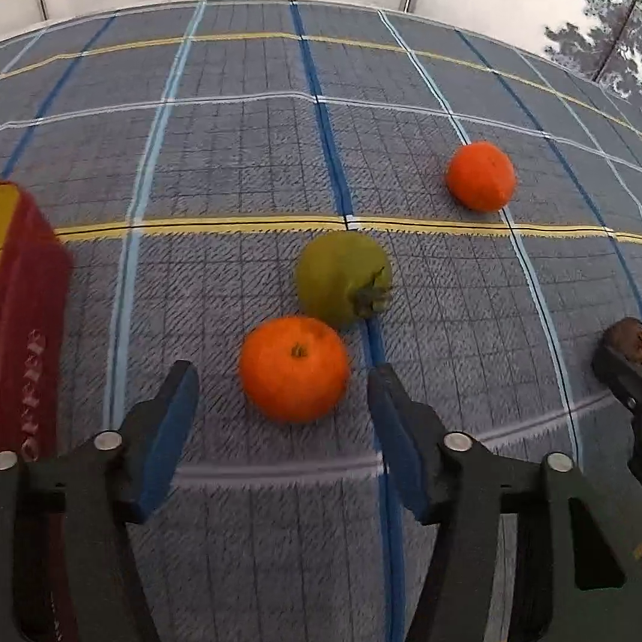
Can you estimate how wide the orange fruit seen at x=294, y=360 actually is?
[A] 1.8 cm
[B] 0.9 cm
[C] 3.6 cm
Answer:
C
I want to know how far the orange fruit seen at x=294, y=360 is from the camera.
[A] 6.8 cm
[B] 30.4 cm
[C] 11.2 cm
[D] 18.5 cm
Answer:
C
